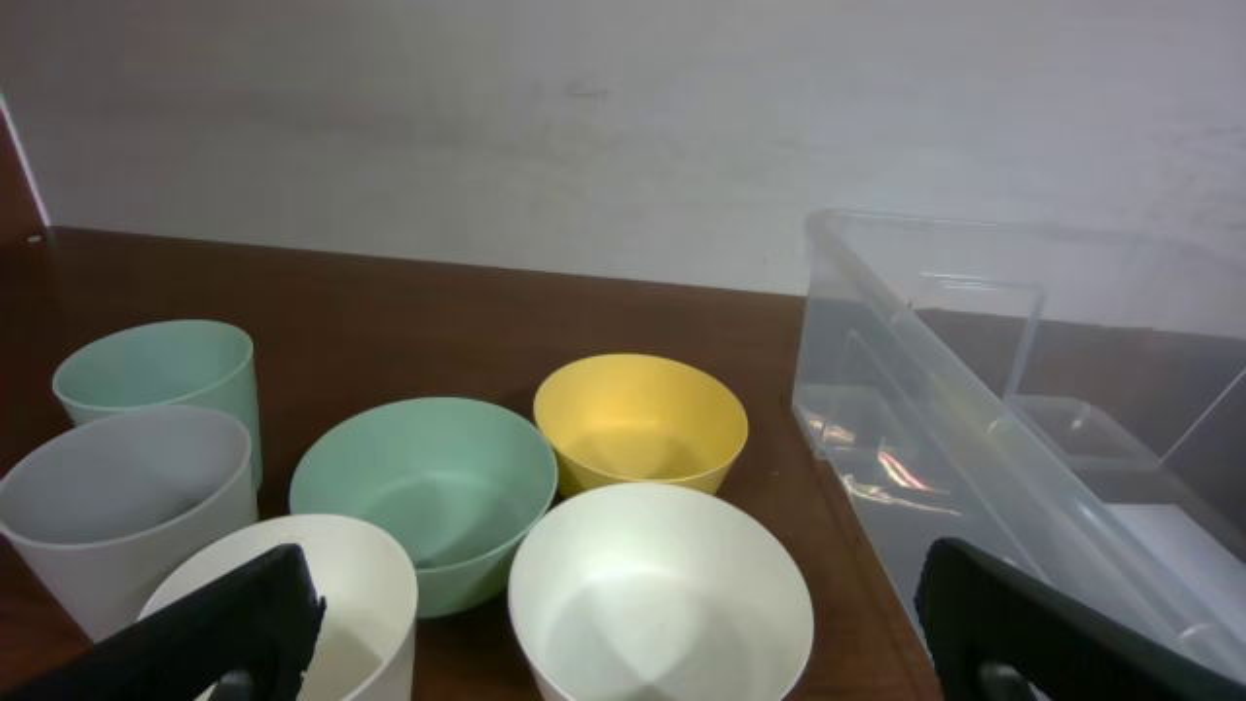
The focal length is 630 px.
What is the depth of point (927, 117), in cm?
54.8
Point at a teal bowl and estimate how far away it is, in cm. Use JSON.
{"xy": [435, 468], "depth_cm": 34.8}
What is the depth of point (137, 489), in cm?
25.7
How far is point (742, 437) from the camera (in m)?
0.338
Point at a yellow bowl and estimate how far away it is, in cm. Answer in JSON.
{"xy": [643, 421], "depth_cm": 40.9}
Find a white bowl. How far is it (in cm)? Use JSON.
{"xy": [664, 606], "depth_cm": 28.8}
